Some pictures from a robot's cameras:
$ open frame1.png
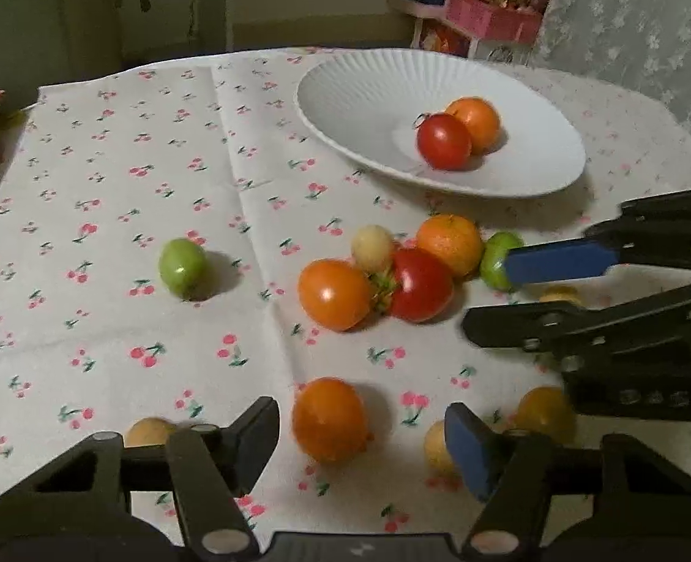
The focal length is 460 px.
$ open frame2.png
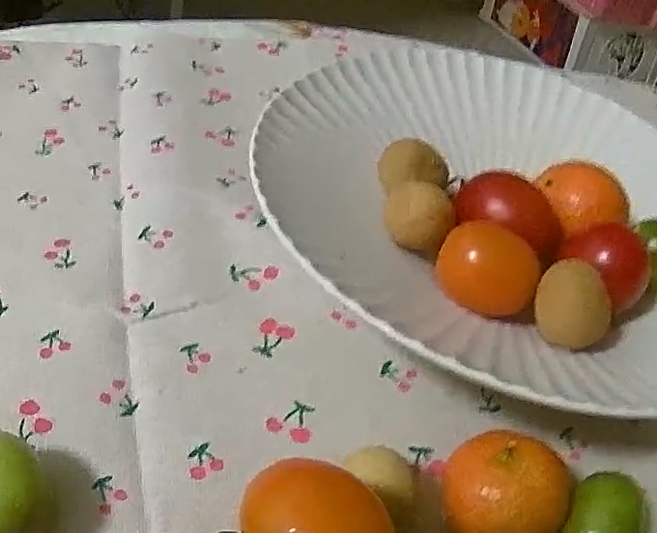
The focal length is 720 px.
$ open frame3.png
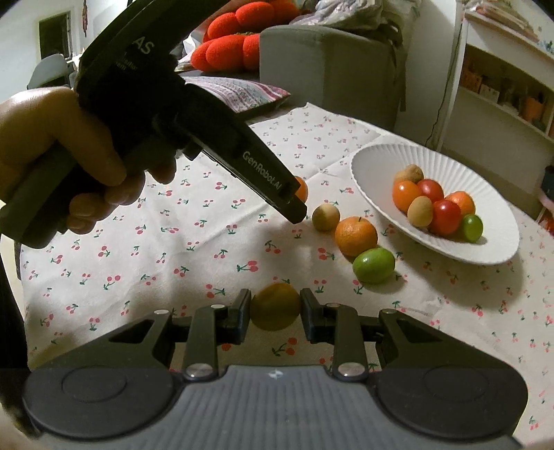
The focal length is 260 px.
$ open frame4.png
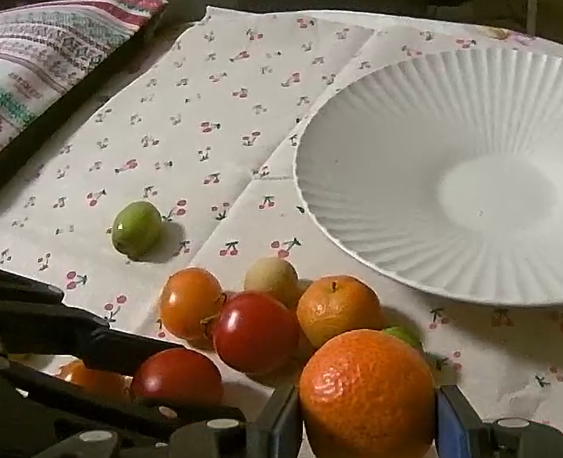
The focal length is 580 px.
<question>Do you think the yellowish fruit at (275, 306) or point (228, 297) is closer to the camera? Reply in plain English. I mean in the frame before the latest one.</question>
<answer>the yellowish fruit at (275, 306)</answer>
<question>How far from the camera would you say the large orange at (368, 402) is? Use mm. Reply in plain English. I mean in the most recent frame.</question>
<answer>Around 125mm.</answer>
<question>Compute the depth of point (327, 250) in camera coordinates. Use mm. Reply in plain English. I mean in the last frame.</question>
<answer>About 309mm.</answer>
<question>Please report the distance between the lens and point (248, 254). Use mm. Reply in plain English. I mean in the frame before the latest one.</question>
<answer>It's 220mm away.</answer>
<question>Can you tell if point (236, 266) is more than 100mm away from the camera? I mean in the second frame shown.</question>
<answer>yes</answer>
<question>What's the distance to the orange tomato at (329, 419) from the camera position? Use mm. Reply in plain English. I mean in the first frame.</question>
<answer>Around 165mm.</answer>
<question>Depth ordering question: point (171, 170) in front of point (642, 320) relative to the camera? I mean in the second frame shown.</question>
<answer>no</answer>
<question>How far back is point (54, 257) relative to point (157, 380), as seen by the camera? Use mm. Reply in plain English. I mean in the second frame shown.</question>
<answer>It's 34mm deeper.</answer>
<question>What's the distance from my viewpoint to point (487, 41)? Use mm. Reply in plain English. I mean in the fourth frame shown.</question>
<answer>Roughly 438mm from the viewpoint.</answer>
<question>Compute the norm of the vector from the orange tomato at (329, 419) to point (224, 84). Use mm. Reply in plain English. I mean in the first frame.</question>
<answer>Somewhere around 332mm.</answer>
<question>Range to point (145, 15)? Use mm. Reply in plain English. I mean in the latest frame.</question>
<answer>I'd say 532mm.</answer>
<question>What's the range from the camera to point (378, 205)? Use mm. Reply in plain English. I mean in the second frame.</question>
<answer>Approximately 275mm.</answer>
